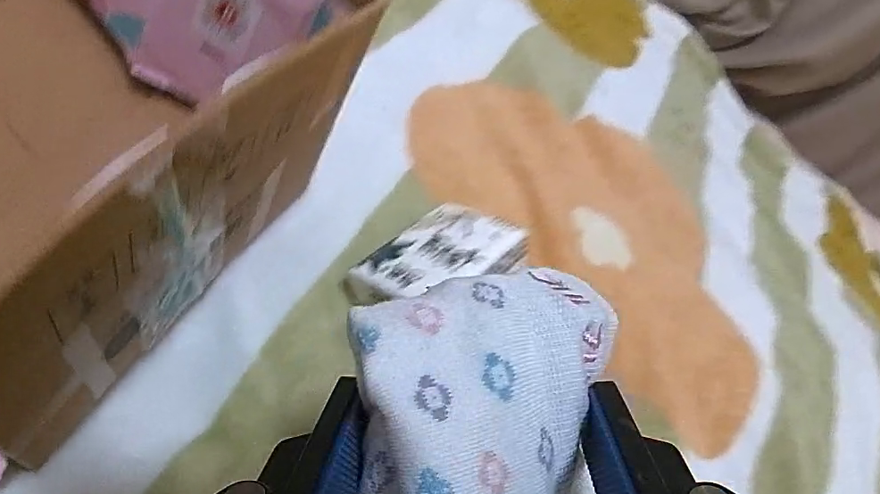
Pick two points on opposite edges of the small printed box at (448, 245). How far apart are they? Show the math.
Actual span ~ 7.1 cm
Opposite edges: (349, 273), (516, 227)
Apparent span = sqrt((516 - 349)**2 + (273 - 227)**2) = 173 px
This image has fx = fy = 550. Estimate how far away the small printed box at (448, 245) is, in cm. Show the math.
Depth = focal length * actual span / apparent span = 550 * 7.1 / 173 = 22.6 cm
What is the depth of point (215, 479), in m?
0.157
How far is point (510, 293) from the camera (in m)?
0.111
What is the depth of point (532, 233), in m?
0.284
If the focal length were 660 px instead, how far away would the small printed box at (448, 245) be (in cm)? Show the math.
Depth = focal length * actual span / apparent span = 660 * 7.1 / 173 = 27.1 cm
